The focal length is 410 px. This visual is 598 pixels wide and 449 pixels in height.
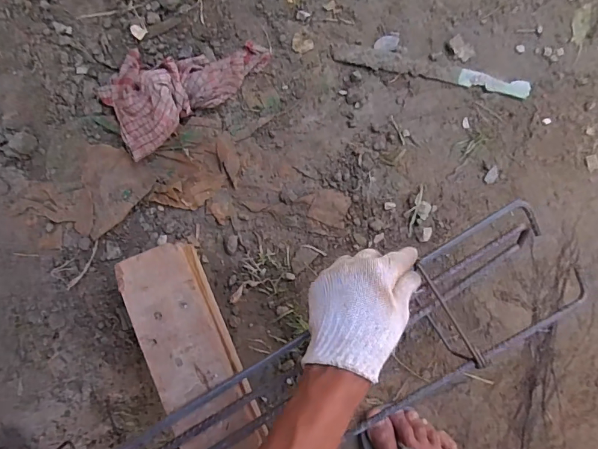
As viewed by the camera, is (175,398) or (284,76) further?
(284,76)

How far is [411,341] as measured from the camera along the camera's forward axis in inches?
24.17

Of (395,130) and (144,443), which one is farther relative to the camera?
(395,130)

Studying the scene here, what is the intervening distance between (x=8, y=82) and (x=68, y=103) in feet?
0.336

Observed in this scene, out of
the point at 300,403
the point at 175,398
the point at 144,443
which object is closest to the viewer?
the point at 300,403

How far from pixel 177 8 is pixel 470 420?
0.738 meters

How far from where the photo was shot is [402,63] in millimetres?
651

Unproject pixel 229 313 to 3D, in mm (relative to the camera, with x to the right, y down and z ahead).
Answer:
(-103, 130, 594)

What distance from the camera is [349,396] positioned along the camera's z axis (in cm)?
35.5

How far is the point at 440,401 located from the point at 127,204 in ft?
1.734

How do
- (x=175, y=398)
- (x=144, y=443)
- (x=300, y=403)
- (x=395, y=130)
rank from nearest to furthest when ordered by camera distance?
1. (x=300, y=403)
2. (x=175, y=398)
3. (x=144, y=443)
4. (x=395, y=130)

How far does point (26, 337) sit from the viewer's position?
0.558 metres

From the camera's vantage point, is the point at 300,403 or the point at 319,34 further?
the point at 319,34

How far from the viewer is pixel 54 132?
0.589 metres

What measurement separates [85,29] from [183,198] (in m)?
0.301

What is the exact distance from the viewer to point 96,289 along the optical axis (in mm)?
571

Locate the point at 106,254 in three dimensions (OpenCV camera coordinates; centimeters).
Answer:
(-28.0, 4.3, 57.9)

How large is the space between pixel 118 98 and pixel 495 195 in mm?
569

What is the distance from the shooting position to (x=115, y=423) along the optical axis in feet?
1.848

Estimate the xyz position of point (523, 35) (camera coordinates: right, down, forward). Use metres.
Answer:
(0.347, -0.296, 0.686)

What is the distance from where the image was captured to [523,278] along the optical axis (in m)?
0.637

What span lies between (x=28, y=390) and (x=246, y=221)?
0.388 meters

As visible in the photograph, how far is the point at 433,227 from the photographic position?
643 mm
